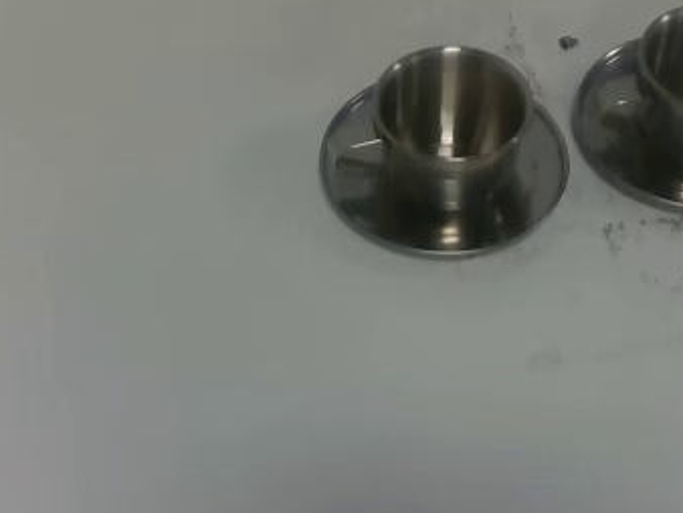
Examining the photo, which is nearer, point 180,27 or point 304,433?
point 304,433

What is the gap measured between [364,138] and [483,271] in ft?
0.197

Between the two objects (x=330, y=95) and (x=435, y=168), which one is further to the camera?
(x=330, y=95)

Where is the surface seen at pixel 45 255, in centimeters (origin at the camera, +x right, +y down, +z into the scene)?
(-9.2, 0.0, 38.8)

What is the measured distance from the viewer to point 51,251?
1.275ft

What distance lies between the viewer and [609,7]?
0.448m

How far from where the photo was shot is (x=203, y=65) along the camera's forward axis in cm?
43.7

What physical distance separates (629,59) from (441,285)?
107 millimetres

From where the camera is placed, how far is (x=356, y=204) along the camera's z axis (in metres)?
0.386

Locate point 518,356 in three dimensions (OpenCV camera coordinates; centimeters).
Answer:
(5.2, 2.9, 35.7)

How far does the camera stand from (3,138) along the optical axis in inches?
16.50

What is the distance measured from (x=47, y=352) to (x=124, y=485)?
5.2 cm

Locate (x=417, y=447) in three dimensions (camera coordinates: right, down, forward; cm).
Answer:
(2.1, 5.3, 34.0)

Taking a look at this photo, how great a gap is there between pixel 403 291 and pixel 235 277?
0.052m

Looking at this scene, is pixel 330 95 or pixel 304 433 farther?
pixel 330 95

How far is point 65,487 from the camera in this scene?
0.337 meters

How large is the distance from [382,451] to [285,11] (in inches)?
7.29

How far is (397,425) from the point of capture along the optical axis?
1.130 ft

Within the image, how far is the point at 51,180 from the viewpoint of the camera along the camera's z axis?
1.335 ft

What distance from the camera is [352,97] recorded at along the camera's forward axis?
41.6cm

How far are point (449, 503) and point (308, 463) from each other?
0.041m
